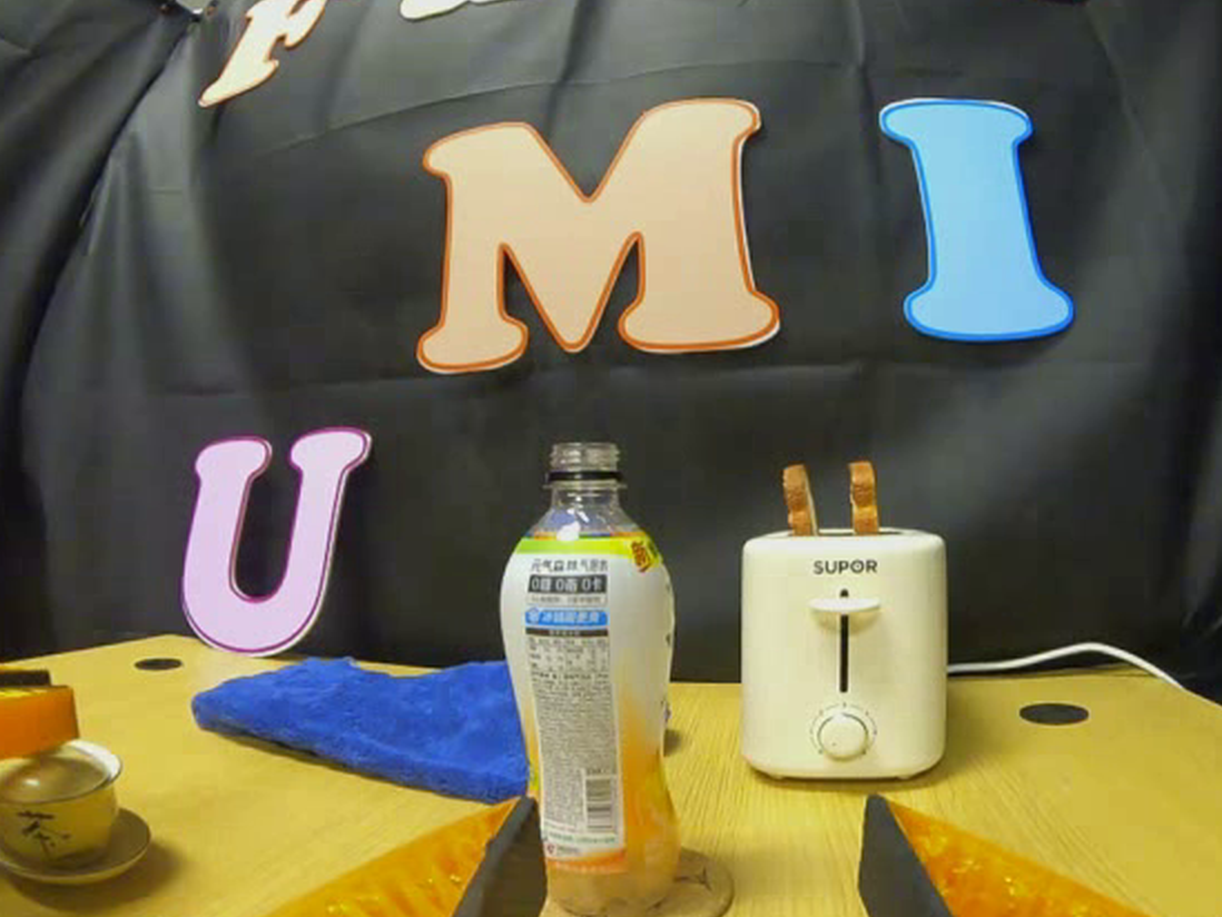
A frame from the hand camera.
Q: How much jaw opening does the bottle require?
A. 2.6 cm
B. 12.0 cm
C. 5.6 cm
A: C. 5.6 cm
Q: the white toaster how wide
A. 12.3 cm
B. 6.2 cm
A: A. 12.3 cm
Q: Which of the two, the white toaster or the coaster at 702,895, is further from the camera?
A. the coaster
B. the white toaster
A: B. the white toaster
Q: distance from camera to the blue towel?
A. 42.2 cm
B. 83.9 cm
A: A. 42.2 cm
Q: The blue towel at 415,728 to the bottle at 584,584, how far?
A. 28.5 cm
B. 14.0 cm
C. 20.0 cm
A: A. 28.5 cm
